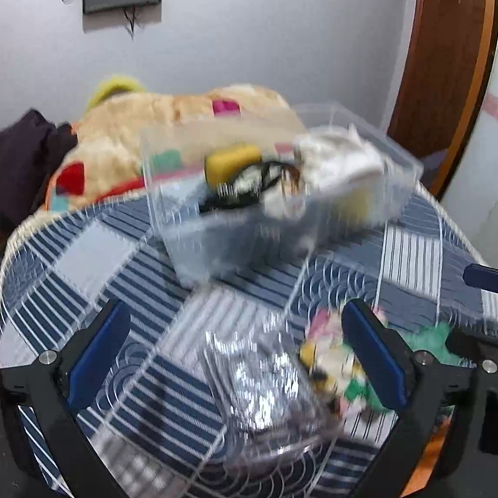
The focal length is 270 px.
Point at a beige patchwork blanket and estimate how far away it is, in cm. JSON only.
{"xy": [184, 111], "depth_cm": 67.2}
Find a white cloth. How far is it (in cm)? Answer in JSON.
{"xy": [340, 159], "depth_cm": 22.0}
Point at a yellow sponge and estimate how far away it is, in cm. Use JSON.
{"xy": [231, 159], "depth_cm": 28.0}
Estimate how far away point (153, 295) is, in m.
0.21
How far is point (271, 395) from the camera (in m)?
0.14
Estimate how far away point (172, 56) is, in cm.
119.5
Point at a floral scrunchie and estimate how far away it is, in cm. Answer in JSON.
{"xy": [328, 355], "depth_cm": 15.9}
